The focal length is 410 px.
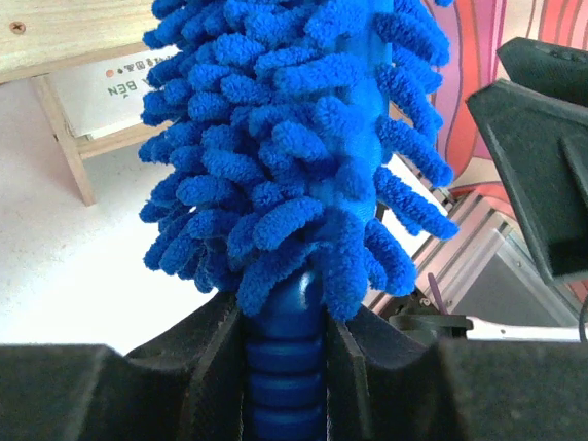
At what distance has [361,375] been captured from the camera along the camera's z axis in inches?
2.46

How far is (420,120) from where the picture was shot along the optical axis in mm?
106

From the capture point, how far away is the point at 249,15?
98 mm

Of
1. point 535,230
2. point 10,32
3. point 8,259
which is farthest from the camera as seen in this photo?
point 8,259

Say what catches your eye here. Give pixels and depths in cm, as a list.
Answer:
- ribbed dark blue handle (283, 393): 9.9 cm

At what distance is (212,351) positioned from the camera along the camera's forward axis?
0.076 meters

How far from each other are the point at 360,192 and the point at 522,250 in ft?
2.191

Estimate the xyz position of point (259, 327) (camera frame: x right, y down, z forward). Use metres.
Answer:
(-0.009, 0.027, 0.101)

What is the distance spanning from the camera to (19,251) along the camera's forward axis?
0.422 metres

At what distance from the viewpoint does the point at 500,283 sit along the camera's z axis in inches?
24.38

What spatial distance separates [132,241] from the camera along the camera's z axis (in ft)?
1.519

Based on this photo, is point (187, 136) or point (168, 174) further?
point (168, 174)

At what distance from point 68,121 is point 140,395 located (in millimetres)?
363

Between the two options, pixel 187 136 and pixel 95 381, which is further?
pixel 187 136

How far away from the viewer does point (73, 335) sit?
0.415 meters

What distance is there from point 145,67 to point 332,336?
1.192ft

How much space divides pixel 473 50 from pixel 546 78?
0.336 meters

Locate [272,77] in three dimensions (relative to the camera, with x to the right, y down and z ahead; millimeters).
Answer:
(-5, -34, 98)
